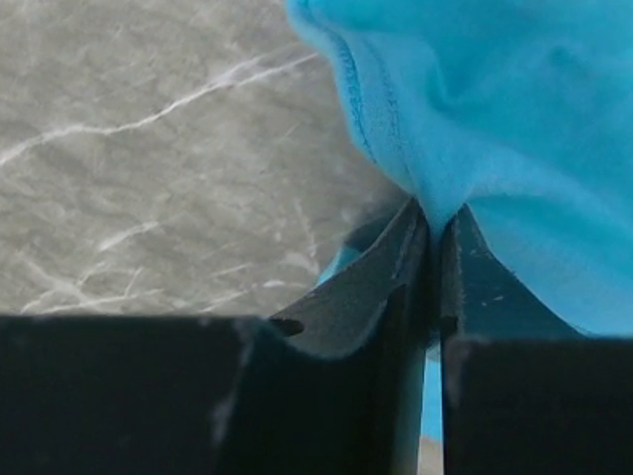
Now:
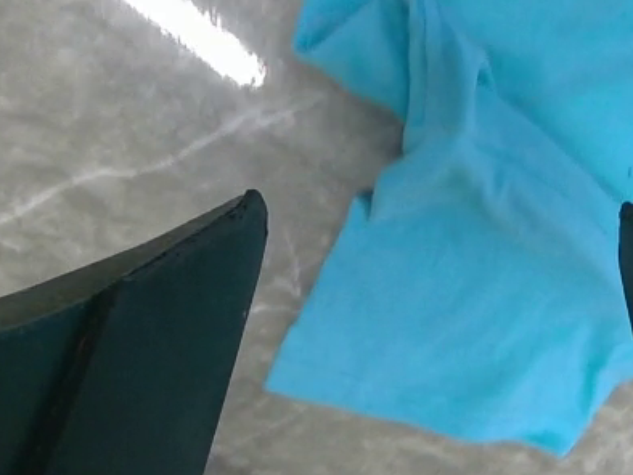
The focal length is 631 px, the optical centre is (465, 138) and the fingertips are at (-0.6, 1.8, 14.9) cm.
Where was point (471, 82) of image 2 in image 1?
[531, 40]
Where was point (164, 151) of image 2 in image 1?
[145, 106]
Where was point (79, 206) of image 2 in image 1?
[55, 165]
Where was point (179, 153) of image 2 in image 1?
[162, 109]
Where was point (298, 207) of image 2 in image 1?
[311, 177]
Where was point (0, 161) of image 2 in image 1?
out of view
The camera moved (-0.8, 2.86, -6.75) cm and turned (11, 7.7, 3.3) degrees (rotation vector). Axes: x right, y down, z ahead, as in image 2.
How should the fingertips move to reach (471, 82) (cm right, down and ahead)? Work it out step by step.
Match in image 1: (531, 40)
Lens distortion: small
Without the rotation = (531, 40) rotated by (-11, -7.7, -3.3) degrees = (443, 161)
Shift in y = 161 - 82 = 79 px
Pixels from centre = 161 - 138 = 23 px
Depth = (focal length × move down - pixels from centre × move ahead) / shift = (631 × 2.86 - 23 × (-6.75)) / 79 = (1804.66 - (-155.25)) / 79 = 1959.91 / 79 = 24.8 cm
Right of the camera = (x - centre x) × depth / focal length = (471 - 465) × 24.8 / 631 = 0.2 cm
Down from the camera = (y - centre y) × depth / focal length = (82 - 138) × 24.8 / 631 = -2.2 cm
From the fingertips = (right, down, depth) - fingertips = (0.2, -2.2, 24.8) - (-0.6, 1.8, 14.9) = (0.8, -4.0, 9.9) cm
Between the fingers? no
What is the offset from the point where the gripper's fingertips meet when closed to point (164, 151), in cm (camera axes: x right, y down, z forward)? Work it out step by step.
Match in image 1: (145, 106)
Lens distortion: small
Without the rotation = (145, 106) rotated by (-11, -7.7, -3.3) degrees = (27, 253)
Shift in x = 27 - 164 = -137 px
Pixels from centre = 27 - 465 = -438 px
Depth = (focal length × move right - pixels from centre × move ahead) / shift = (631 × (-0.8) - (-438) × (-6.75)) / (-137) = (-504.8 - 2956.5) / (-137) = -3461.3 / (-137) = 25.3 cm
Right of the camera = (x - centre x) × depth / focal length = (164 - 465) × 25.3 / 631 = -12.1 cm
Down from the camera = (y - centre y) × depth / focal length = (151 - 138) × 25.3 / 631 = 0.5 cm
From the fingertips = (right, down, depth) - fingertips = (-12.1, 0.5, 25.3) - (-0.6, 1.8, 14.9) = (-11.5, -1.3, 10.4) cm
Between the fingers? no
